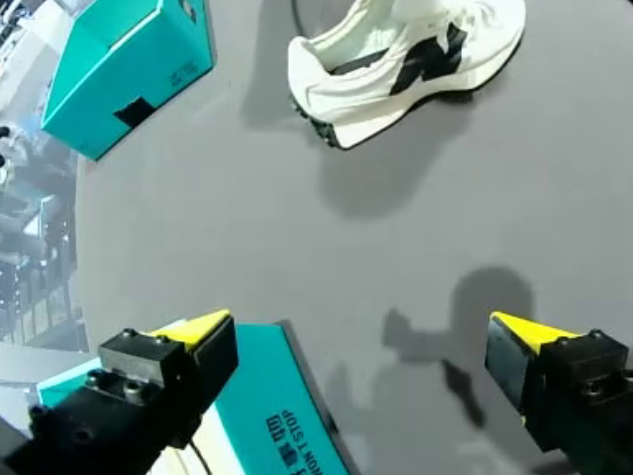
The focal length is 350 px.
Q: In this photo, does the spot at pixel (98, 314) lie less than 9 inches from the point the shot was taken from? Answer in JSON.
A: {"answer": false}
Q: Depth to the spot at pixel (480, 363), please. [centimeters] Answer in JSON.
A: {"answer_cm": 26.9}
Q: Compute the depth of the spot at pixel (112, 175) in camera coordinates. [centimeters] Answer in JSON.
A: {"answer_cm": 52.1}
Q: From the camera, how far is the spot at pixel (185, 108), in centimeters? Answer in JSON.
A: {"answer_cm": 48.5}
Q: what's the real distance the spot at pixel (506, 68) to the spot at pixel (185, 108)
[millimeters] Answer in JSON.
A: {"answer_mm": 451}
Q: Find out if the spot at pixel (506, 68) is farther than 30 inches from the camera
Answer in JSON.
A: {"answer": false}
